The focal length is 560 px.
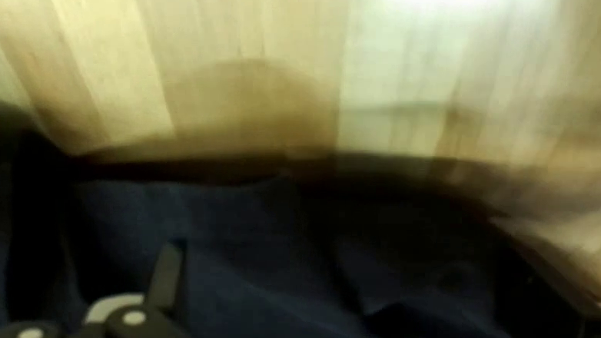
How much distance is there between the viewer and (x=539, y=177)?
0.164 m

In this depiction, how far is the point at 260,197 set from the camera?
0.158 meters

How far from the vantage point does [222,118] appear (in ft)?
0.560

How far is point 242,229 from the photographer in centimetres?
16.3

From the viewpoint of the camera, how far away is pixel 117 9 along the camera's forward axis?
0.147 metres

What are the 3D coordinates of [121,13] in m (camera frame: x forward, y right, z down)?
(0.148, -0.048, -0.041)

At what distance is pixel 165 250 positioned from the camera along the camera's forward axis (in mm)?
141

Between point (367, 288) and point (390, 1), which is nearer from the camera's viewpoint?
point (390, 1)

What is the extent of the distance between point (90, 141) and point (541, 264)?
147mm

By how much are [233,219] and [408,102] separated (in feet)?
0.190

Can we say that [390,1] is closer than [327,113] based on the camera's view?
Yes

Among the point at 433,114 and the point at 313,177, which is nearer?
the point at 433,114

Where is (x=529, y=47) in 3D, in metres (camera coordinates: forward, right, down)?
(0.133, 0.050, -0.027)

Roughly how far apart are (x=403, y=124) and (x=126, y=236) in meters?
0.095

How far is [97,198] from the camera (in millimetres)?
180

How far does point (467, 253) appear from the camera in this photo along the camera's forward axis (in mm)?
162

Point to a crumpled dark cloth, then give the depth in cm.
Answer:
[257,251], 16.3 cm
